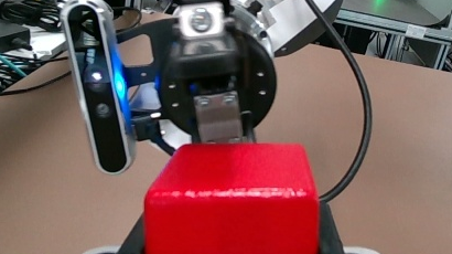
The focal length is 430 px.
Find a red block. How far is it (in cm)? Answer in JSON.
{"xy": [233, 210], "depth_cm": 11.7}
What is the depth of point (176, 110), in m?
0.18
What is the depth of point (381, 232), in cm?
55.0
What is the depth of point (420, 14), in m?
2.16
